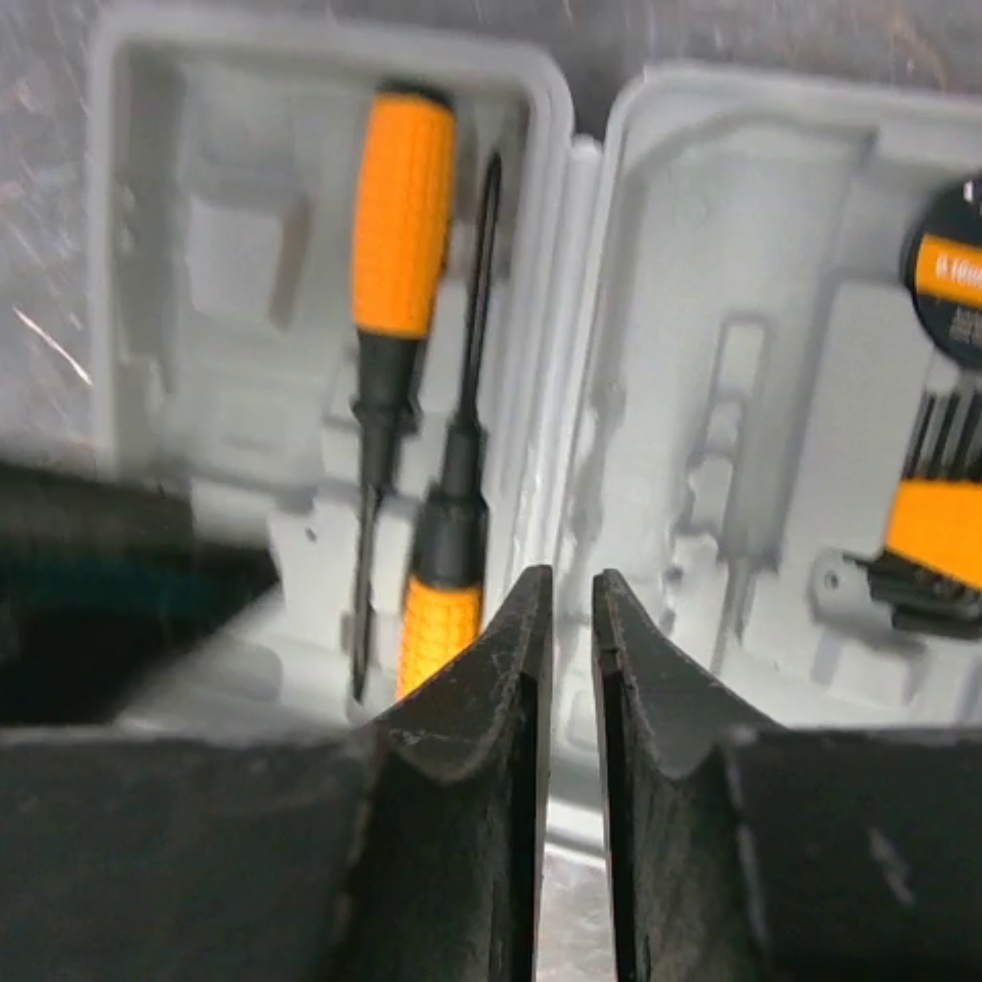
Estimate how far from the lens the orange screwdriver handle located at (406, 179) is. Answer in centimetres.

~18.6 centimetres

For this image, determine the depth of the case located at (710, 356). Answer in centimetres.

~19.7 centimetres

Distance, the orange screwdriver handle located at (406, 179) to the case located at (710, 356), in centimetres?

~8.4 centimetres

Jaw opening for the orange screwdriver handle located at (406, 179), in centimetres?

~2.2 centimetres

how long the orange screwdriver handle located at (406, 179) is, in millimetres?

~56 millimetres

